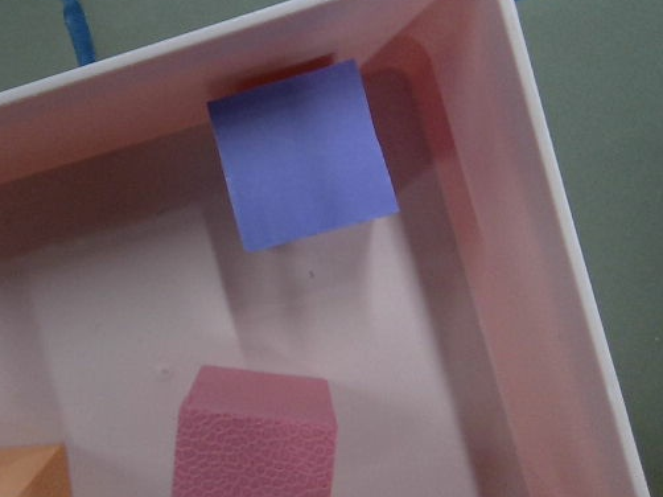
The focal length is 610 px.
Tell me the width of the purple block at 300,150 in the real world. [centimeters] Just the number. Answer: 5.9
